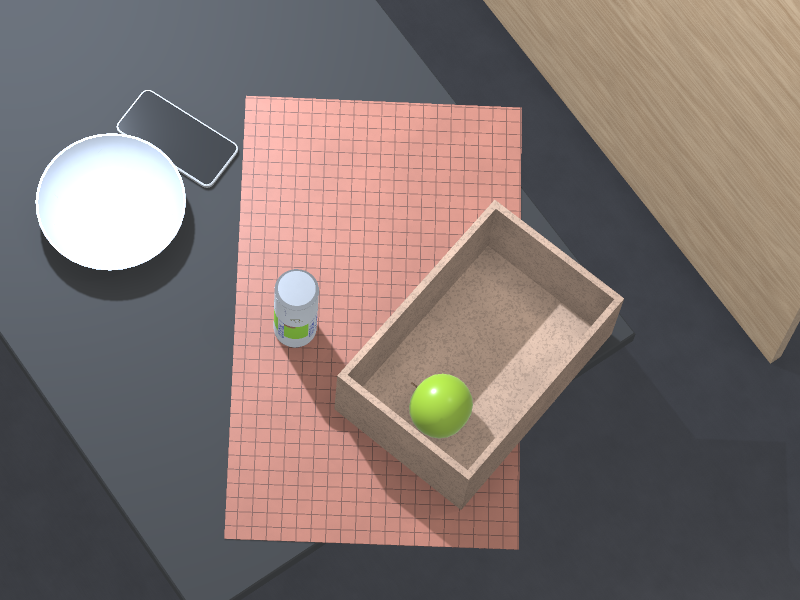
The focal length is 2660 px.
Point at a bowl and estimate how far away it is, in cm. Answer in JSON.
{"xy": [110, 201], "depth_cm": 334.4}
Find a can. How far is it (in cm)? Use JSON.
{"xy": [295, 307], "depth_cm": 316.5}
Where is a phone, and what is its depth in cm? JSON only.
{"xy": [179, 137], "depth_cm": 337.7}
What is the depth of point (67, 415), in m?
3.241
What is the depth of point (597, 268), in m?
4.026
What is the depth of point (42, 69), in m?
3.411
